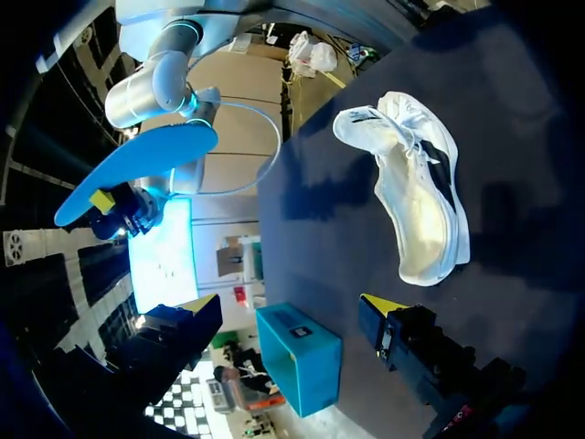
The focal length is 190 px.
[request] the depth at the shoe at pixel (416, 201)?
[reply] Approx. 0.7 feet
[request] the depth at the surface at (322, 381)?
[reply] Approx. 1.3 feet
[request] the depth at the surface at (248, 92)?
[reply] Approx. 6.8 feet
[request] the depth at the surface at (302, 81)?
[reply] Approx. 6.4 feet
